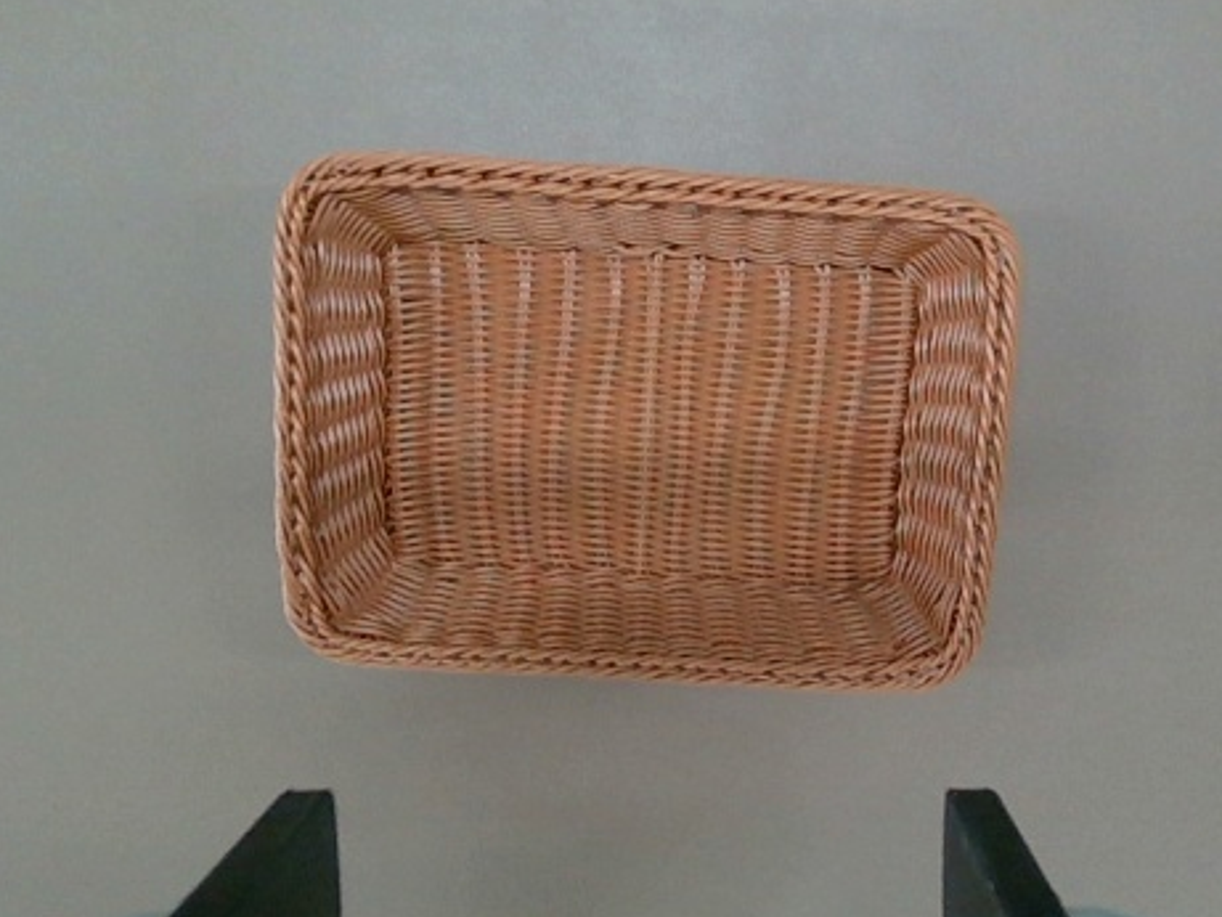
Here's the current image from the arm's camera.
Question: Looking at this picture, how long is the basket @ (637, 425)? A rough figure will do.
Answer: 13 inches

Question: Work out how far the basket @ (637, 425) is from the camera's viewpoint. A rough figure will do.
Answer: 21 inches

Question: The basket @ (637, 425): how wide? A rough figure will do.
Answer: 9 inches

